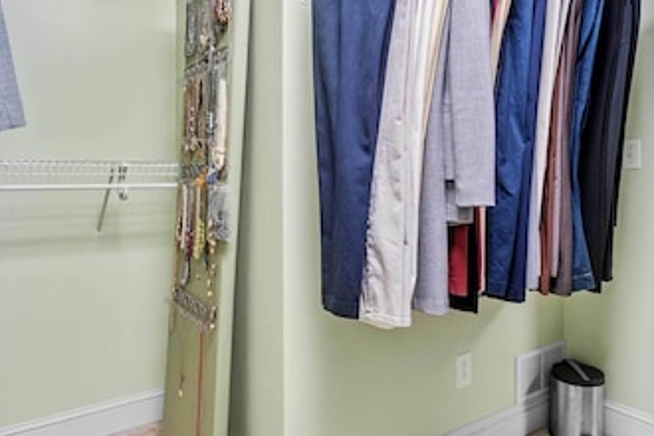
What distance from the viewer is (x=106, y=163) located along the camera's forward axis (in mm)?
2134

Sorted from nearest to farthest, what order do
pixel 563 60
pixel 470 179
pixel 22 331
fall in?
pixel 470 179
pixel 563 60
pixel 22 331

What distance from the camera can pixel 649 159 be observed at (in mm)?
1900

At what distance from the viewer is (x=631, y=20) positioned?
1561 mm

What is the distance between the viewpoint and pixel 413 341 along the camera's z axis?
177cm

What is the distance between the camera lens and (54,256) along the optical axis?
212cm

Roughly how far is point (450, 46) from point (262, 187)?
2.40 ft

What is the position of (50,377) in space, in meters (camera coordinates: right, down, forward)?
(-1.07, 0.62, 2.14)

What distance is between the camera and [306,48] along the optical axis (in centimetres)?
149

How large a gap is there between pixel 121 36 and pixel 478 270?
177cm

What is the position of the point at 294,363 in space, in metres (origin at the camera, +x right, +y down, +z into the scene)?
(-0.09, 0.42, 1.54)

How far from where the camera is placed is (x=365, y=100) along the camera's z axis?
119cm

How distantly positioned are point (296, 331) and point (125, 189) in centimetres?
95

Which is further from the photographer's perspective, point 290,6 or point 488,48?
point 290,6

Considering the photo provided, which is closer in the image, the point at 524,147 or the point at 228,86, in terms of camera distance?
the point at 524,147

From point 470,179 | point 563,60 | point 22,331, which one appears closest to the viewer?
point 470,179

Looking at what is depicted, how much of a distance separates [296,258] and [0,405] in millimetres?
1375

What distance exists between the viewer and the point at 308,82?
4.94ft

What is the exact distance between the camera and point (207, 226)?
68.3 inches

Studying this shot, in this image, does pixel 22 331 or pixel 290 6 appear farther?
pixel 22 331

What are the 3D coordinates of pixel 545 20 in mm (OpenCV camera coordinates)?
(614, -550, 1349)

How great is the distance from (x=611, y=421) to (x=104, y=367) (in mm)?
2133

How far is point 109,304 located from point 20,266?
36 cm
